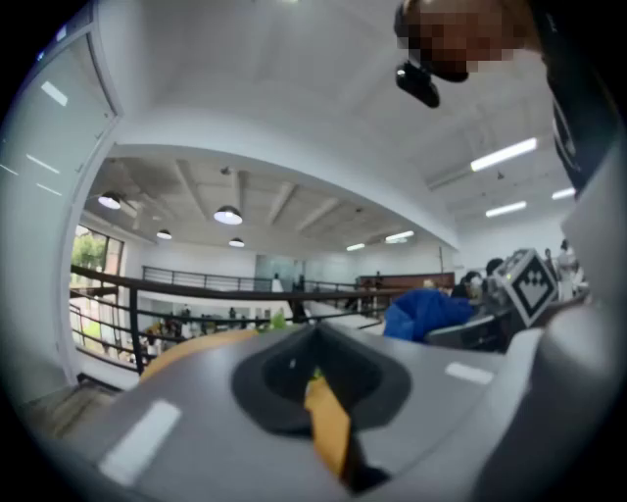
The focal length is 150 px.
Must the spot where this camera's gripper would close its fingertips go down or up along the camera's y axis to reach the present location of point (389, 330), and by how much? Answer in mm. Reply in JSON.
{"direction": "down", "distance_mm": 61}

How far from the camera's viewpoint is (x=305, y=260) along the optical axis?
7.529m

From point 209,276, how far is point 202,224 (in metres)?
2.239

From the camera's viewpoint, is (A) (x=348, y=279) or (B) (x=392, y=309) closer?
(B) (x=392, y=309)

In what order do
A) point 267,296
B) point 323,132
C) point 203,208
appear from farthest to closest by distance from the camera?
point 203,208
point 323,132
point 267,296

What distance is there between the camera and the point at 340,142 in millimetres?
1735

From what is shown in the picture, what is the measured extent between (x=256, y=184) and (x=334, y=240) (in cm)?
519.6

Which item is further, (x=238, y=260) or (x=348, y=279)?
(x=348, y=279)

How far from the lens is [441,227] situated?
3018 millimetres

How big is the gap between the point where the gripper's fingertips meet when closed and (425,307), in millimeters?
153

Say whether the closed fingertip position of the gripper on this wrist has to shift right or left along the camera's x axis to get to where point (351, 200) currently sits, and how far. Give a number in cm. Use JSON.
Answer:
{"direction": "right", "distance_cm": 46.6}

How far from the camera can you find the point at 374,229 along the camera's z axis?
6.378m

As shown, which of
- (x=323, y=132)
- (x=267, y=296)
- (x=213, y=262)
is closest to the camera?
(x=267, y=296)

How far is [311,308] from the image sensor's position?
591.2cm

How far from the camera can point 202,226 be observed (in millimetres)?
5272

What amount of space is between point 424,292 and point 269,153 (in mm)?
1584

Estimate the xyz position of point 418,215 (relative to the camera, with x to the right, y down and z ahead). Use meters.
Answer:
(1.972, -0.694, 2.428)

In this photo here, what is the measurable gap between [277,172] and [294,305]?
1290 mm

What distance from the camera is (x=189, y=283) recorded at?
489.3cm

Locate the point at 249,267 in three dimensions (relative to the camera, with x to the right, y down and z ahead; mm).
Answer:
(-2897, 685, 6207)

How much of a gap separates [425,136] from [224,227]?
7.169m

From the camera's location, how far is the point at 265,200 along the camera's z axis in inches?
190.51

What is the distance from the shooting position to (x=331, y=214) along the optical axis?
5280mm

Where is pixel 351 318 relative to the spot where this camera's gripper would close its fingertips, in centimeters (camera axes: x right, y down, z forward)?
(103.5, 185.5, 385.6)

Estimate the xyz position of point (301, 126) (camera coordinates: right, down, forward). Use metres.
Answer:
(-0.164, -1.515, 1.476)

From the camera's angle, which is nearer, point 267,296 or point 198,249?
point 267,296

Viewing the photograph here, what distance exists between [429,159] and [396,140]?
94.2 cm
